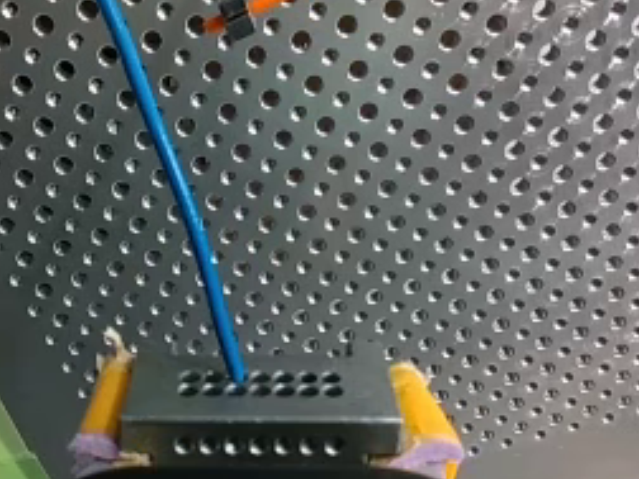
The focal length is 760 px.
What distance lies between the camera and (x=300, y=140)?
0.353m

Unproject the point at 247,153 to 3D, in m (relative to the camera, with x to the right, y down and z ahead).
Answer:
(-0.034, -0.040, 0.357)

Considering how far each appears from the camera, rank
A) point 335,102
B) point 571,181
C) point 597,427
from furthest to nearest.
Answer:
point 597,427, point 571,181, point 335,102

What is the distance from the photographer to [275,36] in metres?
0.328

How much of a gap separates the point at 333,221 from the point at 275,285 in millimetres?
45

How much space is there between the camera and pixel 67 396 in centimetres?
41.6

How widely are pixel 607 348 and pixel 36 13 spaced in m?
0.338

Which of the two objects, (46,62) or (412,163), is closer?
(46,62)

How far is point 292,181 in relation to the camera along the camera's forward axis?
0.366 metres

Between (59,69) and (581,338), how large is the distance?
304mm

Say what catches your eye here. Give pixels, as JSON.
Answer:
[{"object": "blue cable", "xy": [176, 173]}, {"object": "grey connector", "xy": [262, 404]}]

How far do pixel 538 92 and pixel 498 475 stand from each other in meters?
0.247

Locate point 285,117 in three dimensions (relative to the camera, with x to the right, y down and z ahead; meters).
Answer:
(-0.016, -0.055, 0.347)

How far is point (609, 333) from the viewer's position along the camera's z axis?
430mm

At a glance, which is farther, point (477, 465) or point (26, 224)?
point (477, 465)

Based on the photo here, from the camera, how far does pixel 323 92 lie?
34.3 centimetres

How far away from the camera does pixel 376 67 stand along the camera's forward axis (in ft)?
1.116

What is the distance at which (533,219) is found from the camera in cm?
39.0
